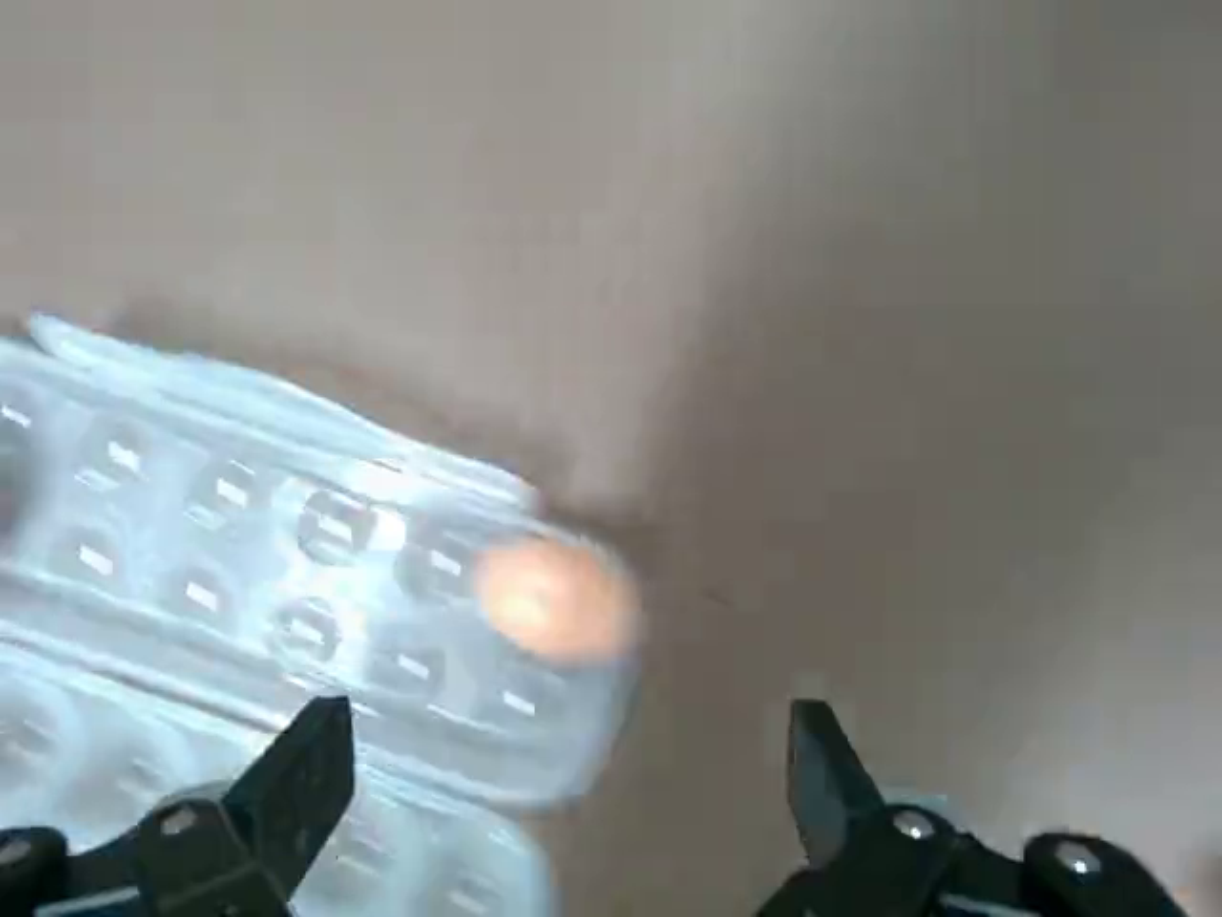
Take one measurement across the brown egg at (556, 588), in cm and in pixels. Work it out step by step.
Actual size ≈ 4.2 cm
Endpoints: (556, 541), (556, 661)
Size in the image = 661 - 541 = 120 px
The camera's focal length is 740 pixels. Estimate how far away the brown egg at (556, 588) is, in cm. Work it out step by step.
Distance from the camera = focal length × actual size / size in the image = 740 × 4.2 / 120 = 25.9 cm
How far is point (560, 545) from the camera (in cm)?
26.9
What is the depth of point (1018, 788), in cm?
29.8
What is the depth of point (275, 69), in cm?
28.6
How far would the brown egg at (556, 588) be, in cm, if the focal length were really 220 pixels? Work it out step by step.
Distance from the camera = focal length × actual size / size in the image = 220 × 4.2 / 120 = 7.7 cm
